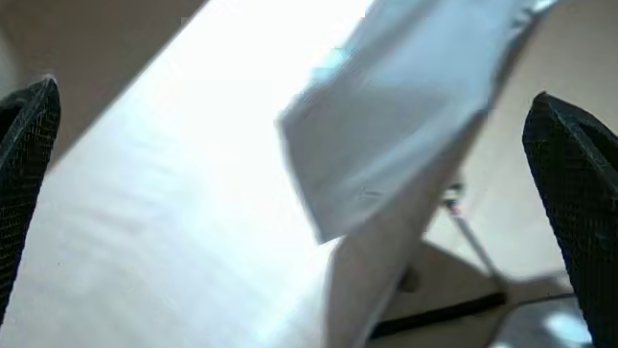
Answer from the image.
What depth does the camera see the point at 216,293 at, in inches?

About 13.3 inches.

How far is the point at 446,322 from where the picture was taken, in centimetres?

Somewhere near 111.0 centimetres.

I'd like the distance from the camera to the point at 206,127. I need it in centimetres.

Roughly 39.4 centimetres.

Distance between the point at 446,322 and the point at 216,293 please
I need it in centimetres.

I get 84.1 centimetres.

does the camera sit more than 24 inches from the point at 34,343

No.

